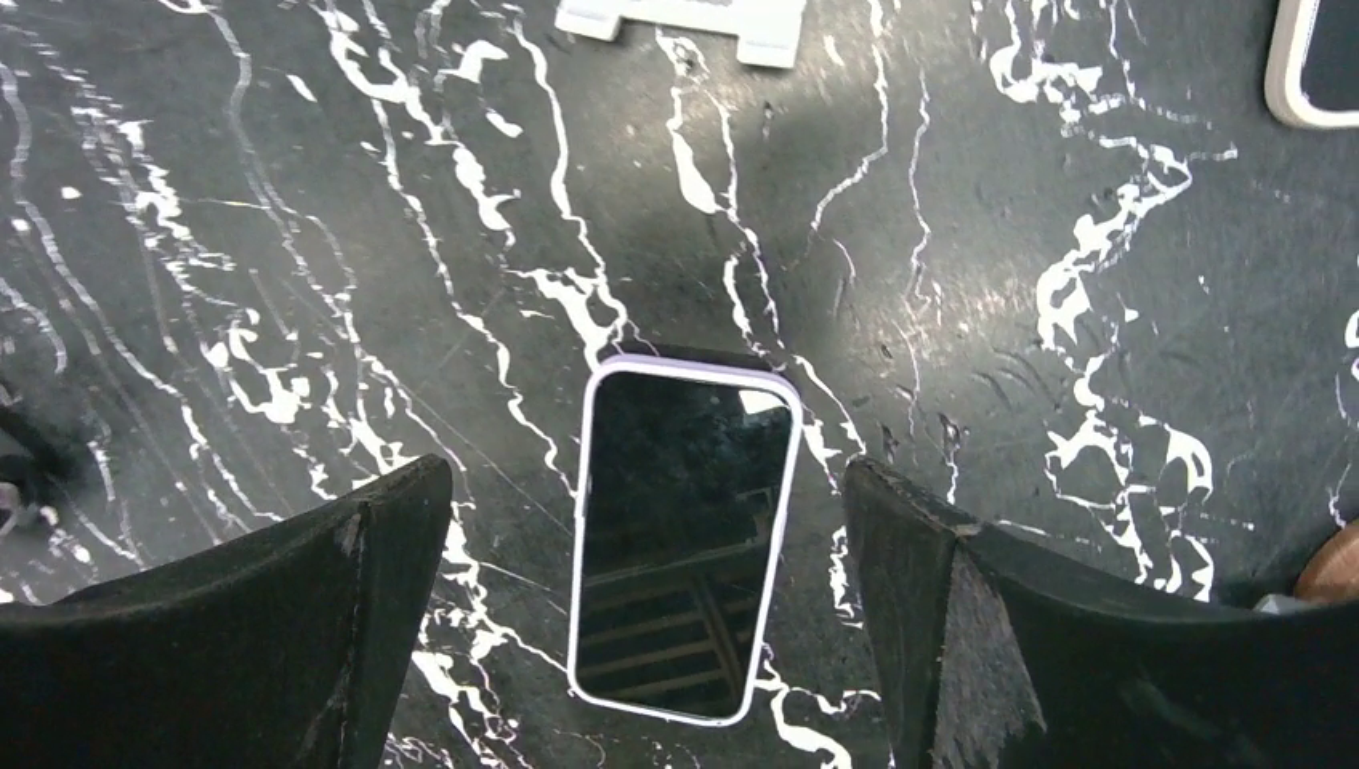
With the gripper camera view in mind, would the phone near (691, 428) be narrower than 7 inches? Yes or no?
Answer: yes
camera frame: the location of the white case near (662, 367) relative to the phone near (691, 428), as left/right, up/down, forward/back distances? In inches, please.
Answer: left: 0.4 inches, up: 0.8 inches, back: 0.2 inches
